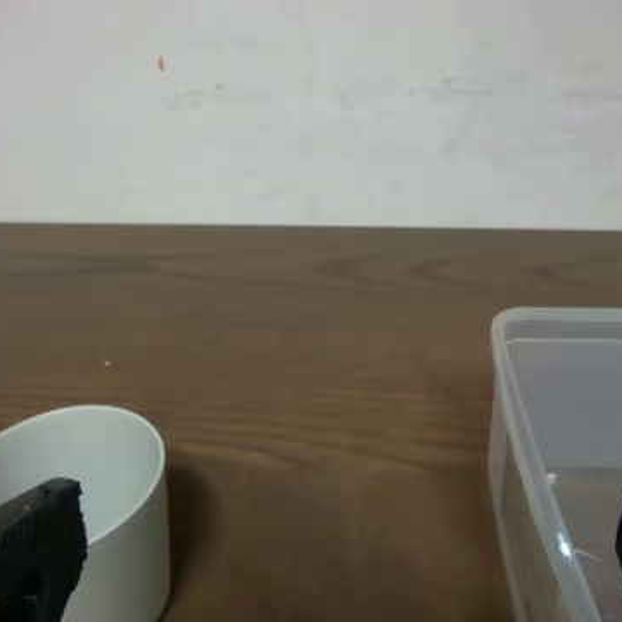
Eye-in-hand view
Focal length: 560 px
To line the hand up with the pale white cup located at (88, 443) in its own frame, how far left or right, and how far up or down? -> Go 113 mm to the left and 88 mm down.
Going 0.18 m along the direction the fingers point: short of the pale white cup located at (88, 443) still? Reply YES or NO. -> NO
